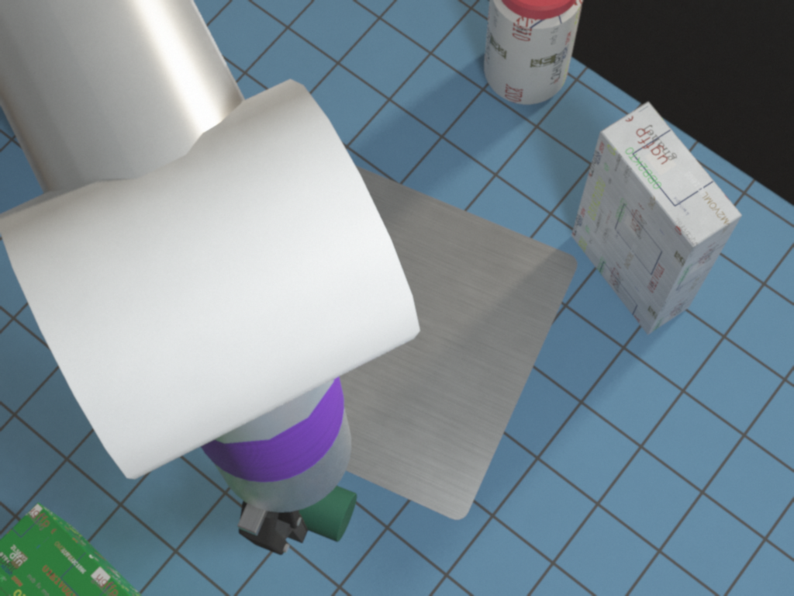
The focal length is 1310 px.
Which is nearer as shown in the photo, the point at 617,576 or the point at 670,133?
the point at 670,133

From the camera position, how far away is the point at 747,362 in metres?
0.901

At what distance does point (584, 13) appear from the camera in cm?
146.4

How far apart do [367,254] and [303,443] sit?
14.9cm

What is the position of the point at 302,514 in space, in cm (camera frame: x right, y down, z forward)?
(-5.2, 11.9, 72.2)

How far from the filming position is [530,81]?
933 millimetres

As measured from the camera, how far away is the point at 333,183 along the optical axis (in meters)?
0.393

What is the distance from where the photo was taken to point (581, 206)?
881 millimetres

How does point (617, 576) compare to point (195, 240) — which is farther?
point (617, 576)

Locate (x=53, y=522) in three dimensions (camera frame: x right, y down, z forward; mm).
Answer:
(-205, 134, 786)

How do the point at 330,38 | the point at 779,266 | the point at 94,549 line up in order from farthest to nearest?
the point at 330,38, the point at 779,266, the point at 94,549

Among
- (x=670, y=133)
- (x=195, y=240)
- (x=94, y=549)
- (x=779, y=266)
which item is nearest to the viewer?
(x=195, y=240)

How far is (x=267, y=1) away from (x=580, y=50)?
2.021 feet

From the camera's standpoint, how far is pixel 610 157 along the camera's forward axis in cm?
79.0

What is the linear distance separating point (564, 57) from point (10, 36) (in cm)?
56.5

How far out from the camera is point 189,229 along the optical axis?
0.389 metres

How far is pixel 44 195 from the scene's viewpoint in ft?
1.379

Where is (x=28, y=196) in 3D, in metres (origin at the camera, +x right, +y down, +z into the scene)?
(-0.268, -0.073, 0.953)

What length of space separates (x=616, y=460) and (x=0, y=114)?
1.688ft

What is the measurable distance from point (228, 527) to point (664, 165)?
1.204 feet

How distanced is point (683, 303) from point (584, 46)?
69.6cm

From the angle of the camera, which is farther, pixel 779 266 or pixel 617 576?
pixel 779 266

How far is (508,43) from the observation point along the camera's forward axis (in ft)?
2.937
